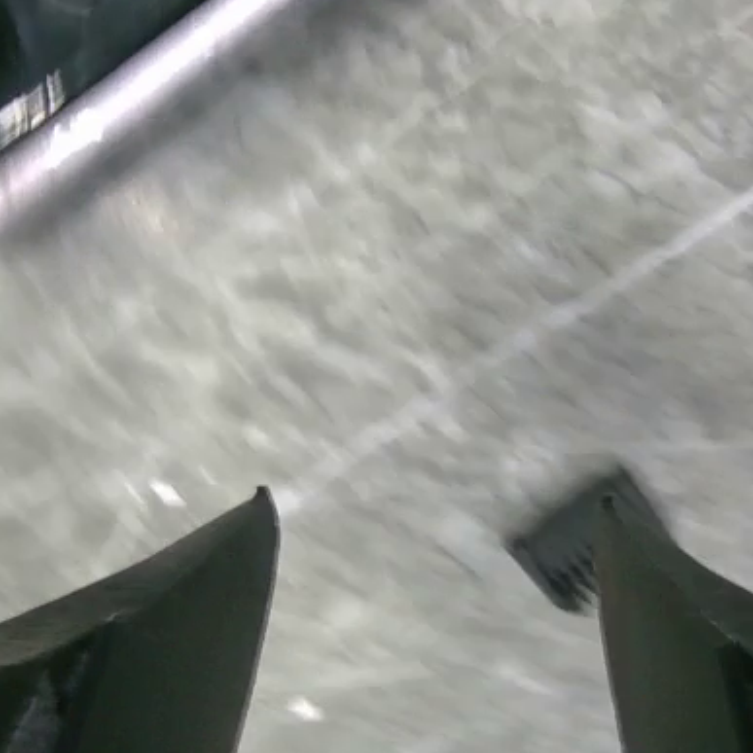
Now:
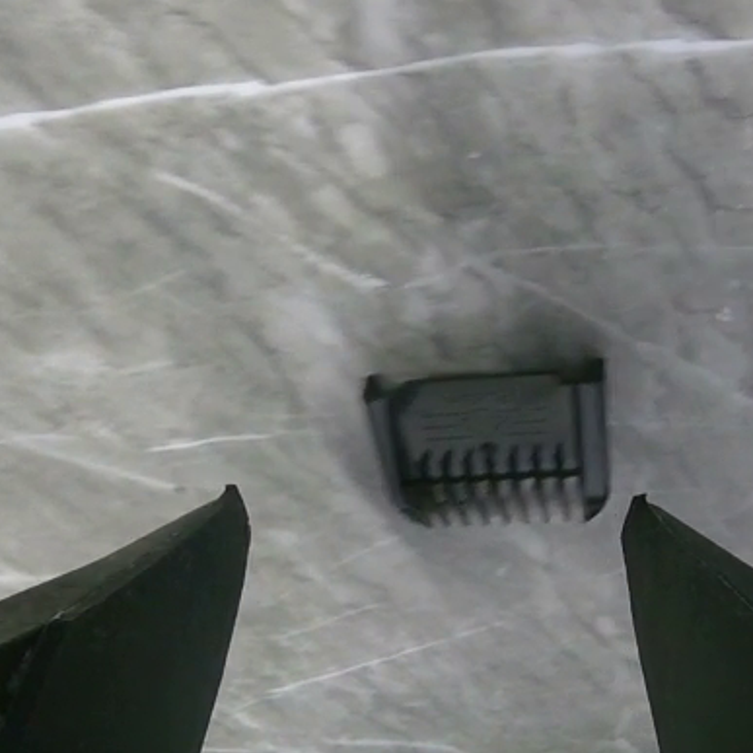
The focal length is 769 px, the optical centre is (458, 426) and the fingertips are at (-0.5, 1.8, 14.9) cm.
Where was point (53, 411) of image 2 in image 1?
[342, 652]
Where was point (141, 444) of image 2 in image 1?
[396, 646]
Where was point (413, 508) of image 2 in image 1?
[569, 604]
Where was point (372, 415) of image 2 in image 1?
[521, 560]
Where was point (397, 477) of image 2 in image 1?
[553, 589]
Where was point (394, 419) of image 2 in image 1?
[533, 555]
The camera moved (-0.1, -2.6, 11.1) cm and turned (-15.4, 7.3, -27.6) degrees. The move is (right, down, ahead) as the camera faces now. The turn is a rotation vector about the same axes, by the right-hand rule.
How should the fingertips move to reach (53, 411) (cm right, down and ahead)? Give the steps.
In image 1: (342, 652)
Lens distortion: small
Corrected for the turn = (342, 652) rotated by (15.4, -7.3, 27.6) degrees = (204, 348)
Parallax in x = 204 - 53 = 151 px
Pixels from centre = 204 - 458 = -254 px
Depth = (focal length × move right - pixels from centre × move ahead) / parallax = (769 × (-0.1) - (-254) × 11.1) / 151 = (-76.9 - (-2819.4)) / 151 = 2742.5 / 151 = 18.2 cm
Right of the camera = (x - centre x) × depth / focal length = (53 - 458) × 18.2 / 769 = -9.6 cm
Down from the camera = (y - centre y) × depth / focal length = (411 - 426) × 18.2 / 769 = -0.4 cm
Offset = (right, down, depth) - fingertips = (-9.6, -0.4, 18.2) - (-0.5, 1.8, 14.9) = (-9.1, -2.2, 3.3) cm
Between the fingers? no
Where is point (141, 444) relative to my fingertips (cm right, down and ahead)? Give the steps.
In image 1: (396, 646)
Lens distortion: small
Corrected for the turn = (396, 646) rotated by (15.4, -7.3, 27.6) degrees = (256, 368)
Parallax in x = 256 - 141 = 115 px
Pixels from centre = 256 - 458 = -202 px
Depth = (focal length × move right - pixels from centre × move ahead) / parallax = (769 × (-0.1) - (-202) × 11.1) / 115 = (-76.9 - (-2242.2)) / 115 = 2165.3 / 115 = 18.8 cm
Right of the camera = (x - centre x) × depth / focal length = (141 - 458) × 18.8 / 769 = -7.7 cm
Down from the camera = (y - centre y) × depth / focal length = (444 - 426) × 18.8 / 769 = 0.4 cm
Offset = (right, down, depth) - fingertips = (-7.7, 0.4, 18.8) - (-0.5, 1.8, 14.9) = (-7.2, -1.4, 3.9) cm
Between the fingers? no
